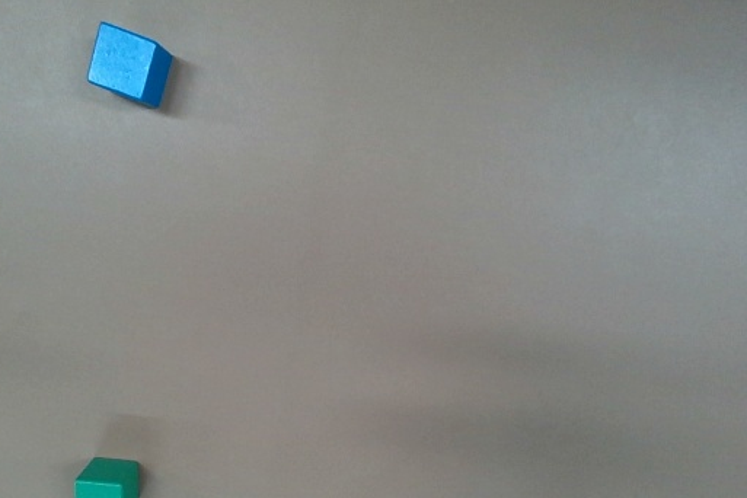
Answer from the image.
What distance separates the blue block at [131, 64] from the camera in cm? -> 46.1
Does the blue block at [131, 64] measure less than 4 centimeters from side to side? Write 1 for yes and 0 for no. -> 0
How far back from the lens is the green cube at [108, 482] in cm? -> 56.1
